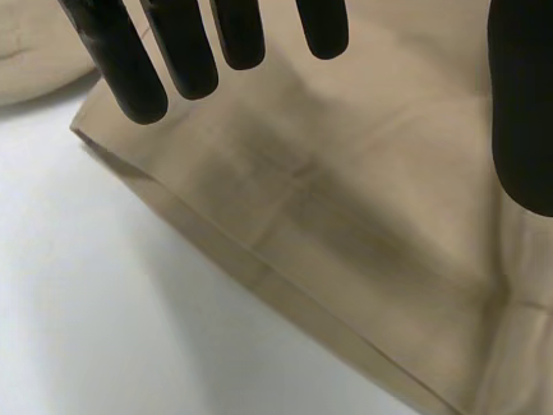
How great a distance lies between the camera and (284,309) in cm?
19.9

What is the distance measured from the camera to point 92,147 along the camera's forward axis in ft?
0.874

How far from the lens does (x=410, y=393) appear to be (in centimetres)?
17.8

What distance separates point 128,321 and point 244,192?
0.071 m

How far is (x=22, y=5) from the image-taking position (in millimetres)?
368

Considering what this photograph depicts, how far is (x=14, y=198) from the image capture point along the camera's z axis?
0.861 ft

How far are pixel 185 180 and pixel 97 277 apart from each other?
0.186 feet

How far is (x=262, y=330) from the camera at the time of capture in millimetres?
195

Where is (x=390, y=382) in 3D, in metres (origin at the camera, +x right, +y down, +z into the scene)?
(0.041, 0.062, 0.179)

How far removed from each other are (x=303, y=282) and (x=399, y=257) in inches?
1.53

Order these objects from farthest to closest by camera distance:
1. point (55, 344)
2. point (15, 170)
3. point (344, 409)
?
1. point (15, 170)
2. point (55, 344)
3. point (344, 409)

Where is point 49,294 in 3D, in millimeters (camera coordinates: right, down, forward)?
(-97, 37, 224)

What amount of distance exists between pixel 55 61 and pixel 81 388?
0.205 m

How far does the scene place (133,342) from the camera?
20.3 cm

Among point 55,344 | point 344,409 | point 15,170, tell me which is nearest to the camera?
point 344,409

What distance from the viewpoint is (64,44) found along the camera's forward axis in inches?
12.66

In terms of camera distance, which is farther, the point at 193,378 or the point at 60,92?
the point at 60,92

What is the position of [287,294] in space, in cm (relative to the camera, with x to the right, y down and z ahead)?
(0.5, 3.4, 20.2)

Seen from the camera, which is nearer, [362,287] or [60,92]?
[362,287]

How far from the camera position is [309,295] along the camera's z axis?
0.650 feet

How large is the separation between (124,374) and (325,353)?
0.250 ft

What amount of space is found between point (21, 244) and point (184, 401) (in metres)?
0.116

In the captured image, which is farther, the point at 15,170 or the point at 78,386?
the point at 15,170
